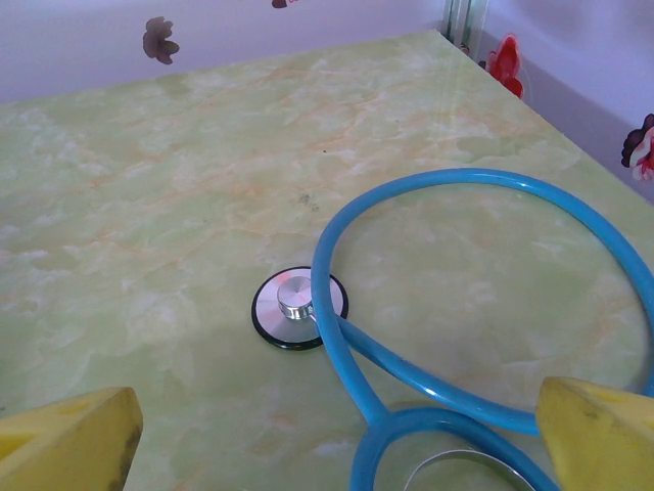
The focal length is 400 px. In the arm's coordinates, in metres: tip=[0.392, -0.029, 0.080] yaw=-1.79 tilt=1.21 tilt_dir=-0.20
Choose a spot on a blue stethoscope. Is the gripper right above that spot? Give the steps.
Blue stethoscope: at (430, 386)
Going straight down, the gripper lands at: (347, 473)
Gap right in the picture ≈ 0.033 m
Gap up in the picture ≈ 0.028 m
Picture right, in the arm's axes = (cos(yaw), sin(yaw)) = (cos(-1.79), sin(-1.79)) = (-0.217, -0.976)
Picture up, in the arm's axes = (-sin(yaw), cos(yaw)) = (0.976, -0.217)
Move = gap right × picture right + gap up × picture up = 0.033 × (-0.217, -0.976) + 0.028 × (0.976, -0.217) = (0.020, -0.038) m
New position = tip + move = (0.392, -0.029) + (0.020, -0.038) = (0.412, -0.067) m
Length of the move = √(0.020² + (-0.038)²) = 0.043 m
Lined up (within 0.02 m)? 0.043 ≥ 0.02, so no
